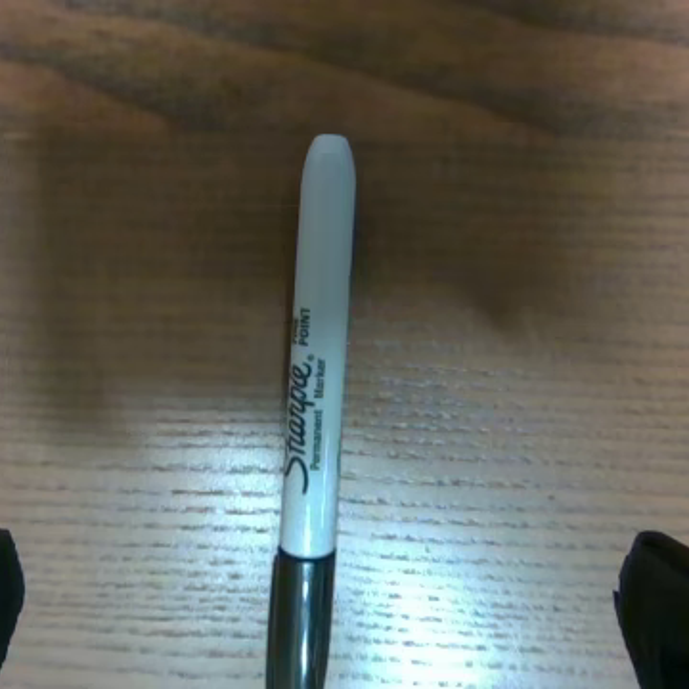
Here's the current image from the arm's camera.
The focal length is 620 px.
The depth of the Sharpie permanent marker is 5 inches.
